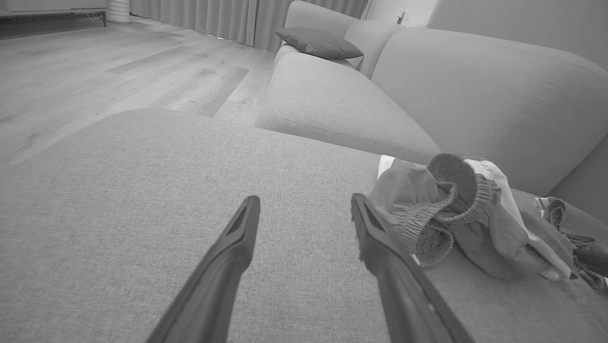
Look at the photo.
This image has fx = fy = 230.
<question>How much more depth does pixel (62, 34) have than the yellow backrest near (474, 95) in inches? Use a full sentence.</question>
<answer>Seen from the camera, pixel (62, 34) lies further off than the yellow backrest near (474, 95) by about 40.1 inches.</answer>
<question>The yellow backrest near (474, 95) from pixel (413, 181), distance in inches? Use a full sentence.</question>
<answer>The direct distance between the yellow backrest near (474, 95) and pixel (413, 181) works out to 26.0 inches.</answer>
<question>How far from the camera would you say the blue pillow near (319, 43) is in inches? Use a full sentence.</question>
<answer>The blue pillow near (319, 43) sits 59.0 inches from the camera.</answer>
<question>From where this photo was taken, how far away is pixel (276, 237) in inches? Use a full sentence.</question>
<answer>In this image, the depth of pixel (276, 237) is roughly 8.6 inches.</answer>
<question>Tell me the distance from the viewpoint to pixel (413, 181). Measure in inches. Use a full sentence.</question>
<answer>From where the picture was taken, pixel (413, 181) is about 8.8 inches away.</answer>
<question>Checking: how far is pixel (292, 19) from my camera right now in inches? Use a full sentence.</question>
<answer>In this image, the depth of pixel (292, 19) is roughly 98.1 inches.</answer>
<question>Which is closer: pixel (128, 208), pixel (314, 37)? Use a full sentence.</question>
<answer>Between pixel (314, 37) and pixel (128, 208), the nearer to the camera turns out to be pixel (128, 208).</answer>
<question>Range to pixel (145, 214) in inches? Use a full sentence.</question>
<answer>Pixel (145, 214) sits 8.1 inches from the camera.</answer>
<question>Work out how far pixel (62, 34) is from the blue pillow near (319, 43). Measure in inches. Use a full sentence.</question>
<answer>The segment joining pixel (62, 34) and the blue pillow near (319, 43) has a length of 80.1 inches.</answer>
